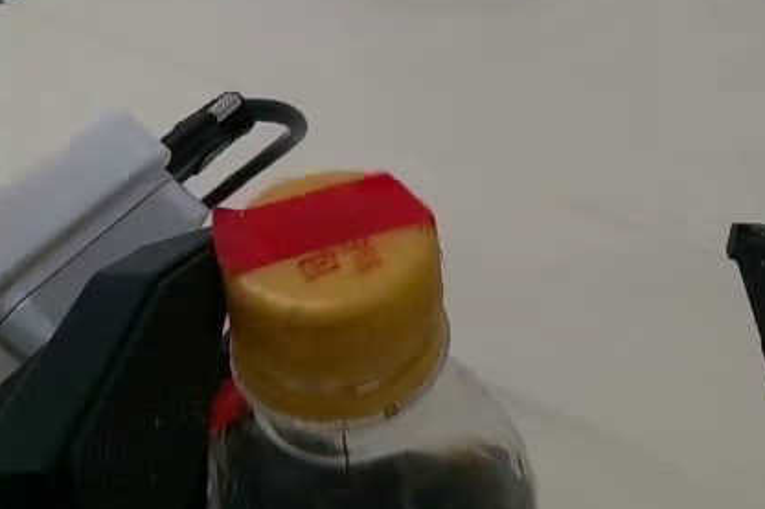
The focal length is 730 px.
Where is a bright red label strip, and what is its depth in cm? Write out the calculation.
Pixel: (262, 236)
Endpoints: (216, 244), (412, 195)
Apparent size = sqrt((412 - 216)**2 + (244 - 195)**2) = 202 px
True size ~ 2.8 cm
Depth = focal length * true size / apparent size = 730 * 2.8 / 202 = 10.1 cm
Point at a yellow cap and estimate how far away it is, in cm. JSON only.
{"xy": [339, 328], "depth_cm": 8.7}
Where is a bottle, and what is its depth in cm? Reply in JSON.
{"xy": [372, 484], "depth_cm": 10.3}
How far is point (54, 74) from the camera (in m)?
0.521
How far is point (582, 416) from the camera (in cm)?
26.8
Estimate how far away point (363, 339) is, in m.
0.089
